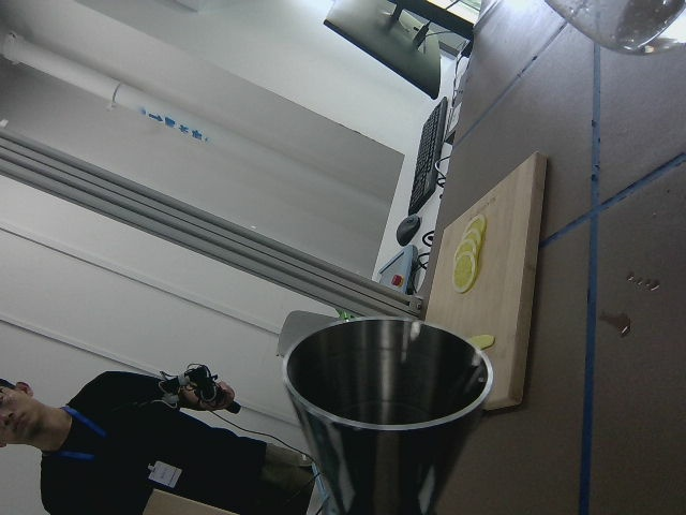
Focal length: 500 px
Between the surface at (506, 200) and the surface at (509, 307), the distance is 0.177 m.
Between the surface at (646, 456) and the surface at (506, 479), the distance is 0.159 m.
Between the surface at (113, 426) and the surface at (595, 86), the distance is 1.624 m.
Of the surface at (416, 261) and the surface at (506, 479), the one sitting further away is the surface at (416, 261).
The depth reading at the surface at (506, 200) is 0.666 m.
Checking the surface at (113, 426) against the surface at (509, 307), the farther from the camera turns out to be the surface at (113, 426).
